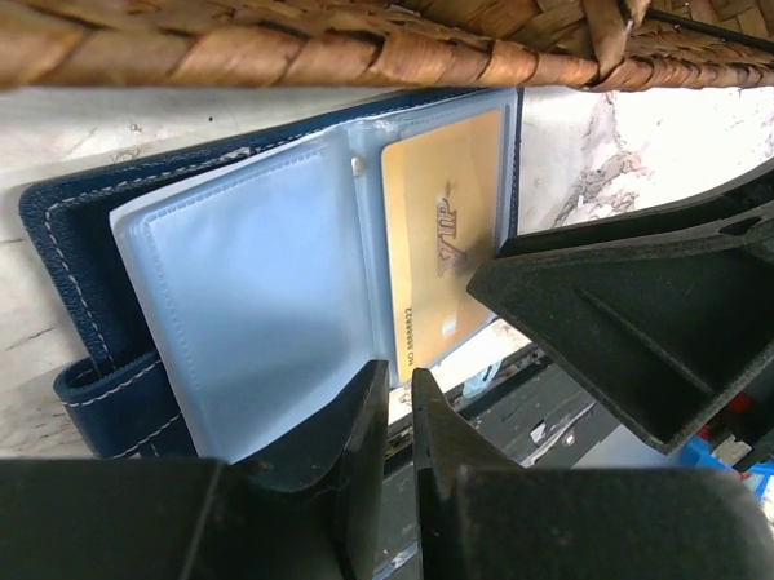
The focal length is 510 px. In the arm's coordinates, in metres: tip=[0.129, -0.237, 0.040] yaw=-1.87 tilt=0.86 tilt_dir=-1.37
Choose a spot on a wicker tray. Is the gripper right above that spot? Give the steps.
Wicker tray: at (584, 44)
Where the gripper would land: (346, 350)
Offset right in the picture ≈ 0.004 m
Offset up in the picture ≈ 0.088 m
Picture right, in the arm's axes = (cos(yaw), sin(yaw)) = (cos(-1.87), sin(-1.87)) = (-0.295, -0.956)
Picture up, in the arm's axes = (-sin(yaw), cos(yaw)) = (0.956, -0.295)
Move = offset right × picture right + offset up × picture up = 0.004 × (-0.295, -0.956) + 0.088 × (0.956, -0.295) = (0.083, -0.030) m
Goal = tip + move = (0.129, -0.237) + (0.083, -0.030) = (0.212, -0.267) m
Length of the move = √(0.083² + (-0.030)²) = 0.088 m
Lined up (within 0.02 m)? 0.088 ≥ 0.02, so no
